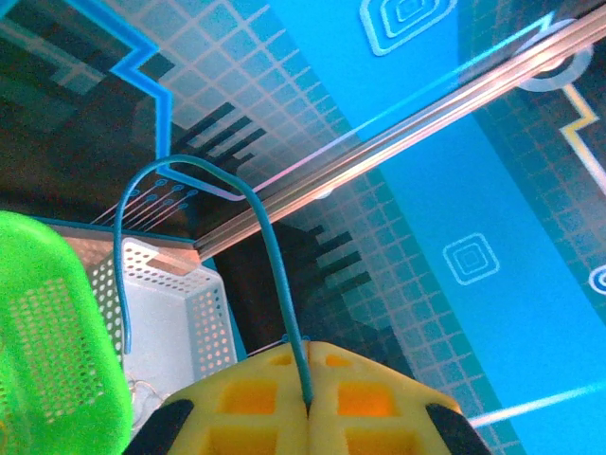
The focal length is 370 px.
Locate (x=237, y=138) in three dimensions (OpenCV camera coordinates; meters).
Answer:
(-0.095, -0.127, 0.532)

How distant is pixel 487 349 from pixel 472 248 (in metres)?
0.17

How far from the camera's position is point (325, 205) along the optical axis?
0.75 metres

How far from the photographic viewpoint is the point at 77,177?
0.47m

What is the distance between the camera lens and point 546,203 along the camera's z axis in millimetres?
600

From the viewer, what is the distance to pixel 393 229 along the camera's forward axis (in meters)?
0.69

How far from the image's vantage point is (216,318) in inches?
24.48

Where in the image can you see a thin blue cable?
(254, 204)

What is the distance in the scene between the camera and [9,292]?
0.39 meters

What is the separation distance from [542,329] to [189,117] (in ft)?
2.02

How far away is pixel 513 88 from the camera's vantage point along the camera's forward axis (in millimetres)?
638

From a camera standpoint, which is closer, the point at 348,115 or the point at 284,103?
the point at 284,103

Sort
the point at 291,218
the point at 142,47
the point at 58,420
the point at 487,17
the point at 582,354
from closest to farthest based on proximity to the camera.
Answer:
the point at 142,47, the point at 58,420, the point at 487,17, the point at 582,354, the point at 291,218

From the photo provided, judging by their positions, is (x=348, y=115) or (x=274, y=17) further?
(x=348, y=115)

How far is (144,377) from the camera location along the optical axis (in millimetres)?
510

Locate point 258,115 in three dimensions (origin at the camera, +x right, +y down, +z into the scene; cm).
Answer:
(-6.0, -15.2, 50.1)

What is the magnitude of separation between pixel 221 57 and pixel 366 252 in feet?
1.46

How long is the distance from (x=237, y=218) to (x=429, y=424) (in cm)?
74.9
